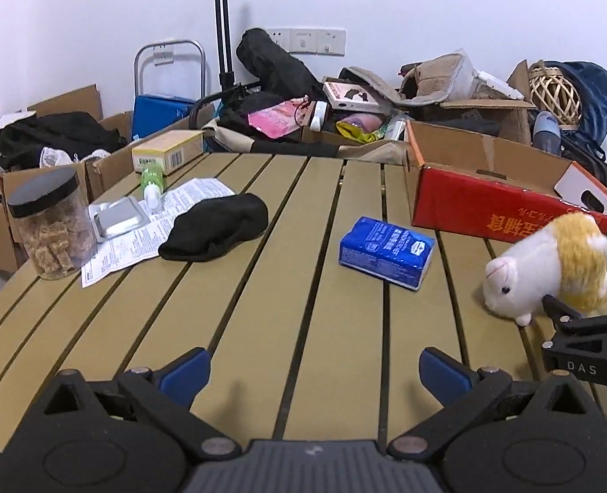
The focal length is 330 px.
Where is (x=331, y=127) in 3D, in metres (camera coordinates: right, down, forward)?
(0.054, -0.237, 0.620)

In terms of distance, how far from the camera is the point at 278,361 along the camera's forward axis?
21.0 cm

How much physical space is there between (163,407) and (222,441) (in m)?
0.023

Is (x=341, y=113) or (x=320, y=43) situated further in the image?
(x=320, y=43)

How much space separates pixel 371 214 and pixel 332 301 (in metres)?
0.154

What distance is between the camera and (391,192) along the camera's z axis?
1.407ft

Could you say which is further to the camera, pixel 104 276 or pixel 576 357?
pixel 104 276

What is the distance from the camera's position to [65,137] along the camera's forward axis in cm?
77.8

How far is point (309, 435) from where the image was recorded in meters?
0.165

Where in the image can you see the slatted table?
(274, 283)

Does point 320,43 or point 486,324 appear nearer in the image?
point 486,324

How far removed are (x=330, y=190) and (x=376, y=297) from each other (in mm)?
203

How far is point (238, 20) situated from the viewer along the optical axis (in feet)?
2.921

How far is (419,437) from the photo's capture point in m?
0.059

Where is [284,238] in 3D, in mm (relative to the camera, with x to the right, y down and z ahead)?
(-19, -8, 333)

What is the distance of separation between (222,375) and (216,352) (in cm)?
2.0

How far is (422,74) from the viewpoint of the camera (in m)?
0.663

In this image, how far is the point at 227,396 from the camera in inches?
7.33
